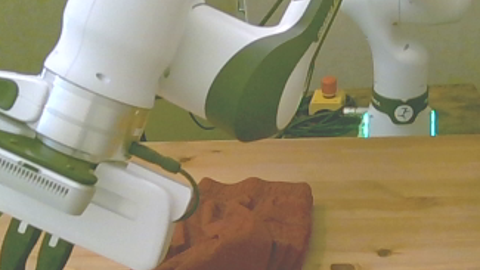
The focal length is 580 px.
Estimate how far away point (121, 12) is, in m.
0.42
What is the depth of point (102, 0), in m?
0.42
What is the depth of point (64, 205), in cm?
47.2
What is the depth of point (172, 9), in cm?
44.0
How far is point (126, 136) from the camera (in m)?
0.46
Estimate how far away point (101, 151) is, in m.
0.45
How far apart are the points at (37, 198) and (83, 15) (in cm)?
15.5
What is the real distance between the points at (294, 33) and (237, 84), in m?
0.08
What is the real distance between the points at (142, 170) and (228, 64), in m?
0.11
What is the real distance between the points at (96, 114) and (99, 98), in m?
0.02
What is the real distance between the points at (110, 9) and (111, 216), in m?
0.16
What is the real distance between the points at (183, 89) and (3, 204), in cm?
17.5
